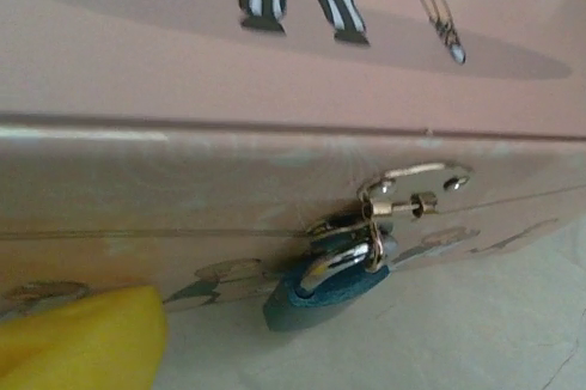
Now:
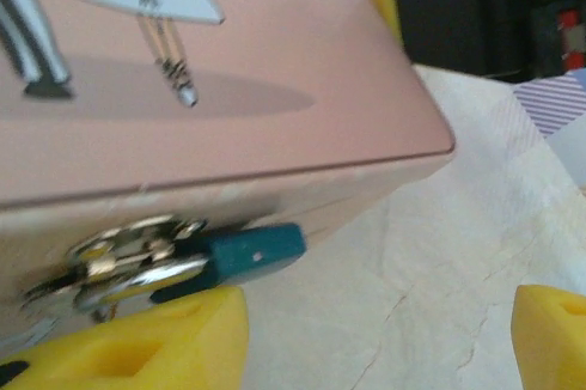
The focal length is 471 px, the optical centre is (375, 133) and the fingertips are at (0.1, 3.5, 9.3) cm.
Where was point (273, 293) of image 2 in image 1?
[461, 272]
